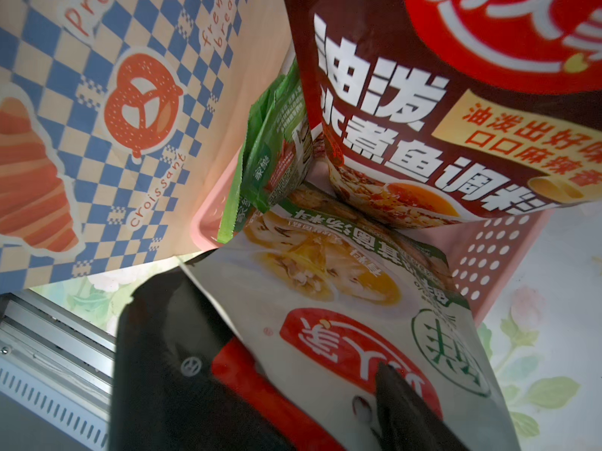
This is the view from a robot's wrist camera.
Query: how far the surface at x=457, y=84 from the surface at x=469, y=73
I need it in mm.
Result: About 6 millimeters.
Query: What distance separates the surface at x=19, y=390 from the camera? I need it in mm.
Result: About 320 millimeters.
Query: Quick one: the surface at x=469, y=73 or the surface at x=365, y=89, which is farther out from the camera?
Result: The surface at x=365, y=89.
Query: Please tell me the depth of the surface at x=338, y=103 as seen from the camera. I need it in mm.
Result: About 136 millimeters.
Query: Depth check: is the surface at x=228, y=219 in front of the surface at x=457, y=84 from the camera's point of view?
Result: No.
